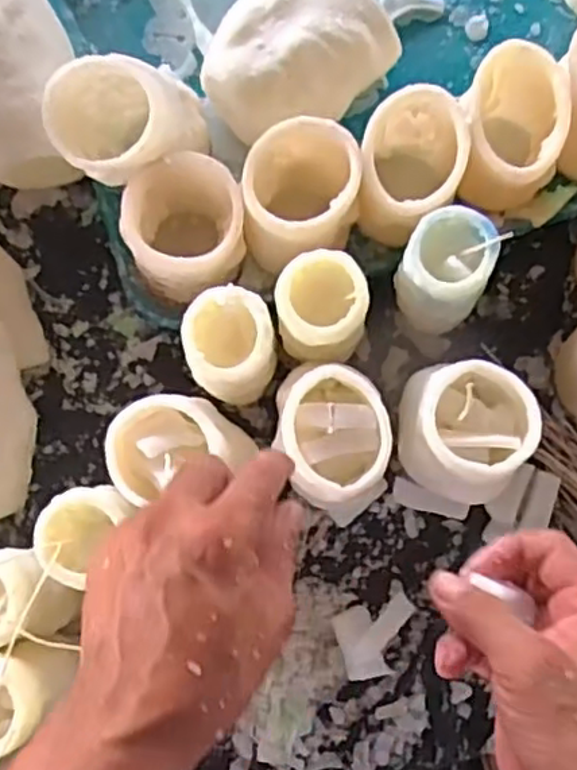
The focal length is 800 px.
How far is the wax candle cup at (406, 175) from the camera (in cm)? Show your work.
Endpoints: (409, 85), (401, 246)
True span ≈ 10.0 cm
Span in pixels = √((409 − 401)² + (246 − 85)²) = 161 px
Distance = focal length × true span / span in pixels = 800 × 10.0 / 161 = 49.7 cm
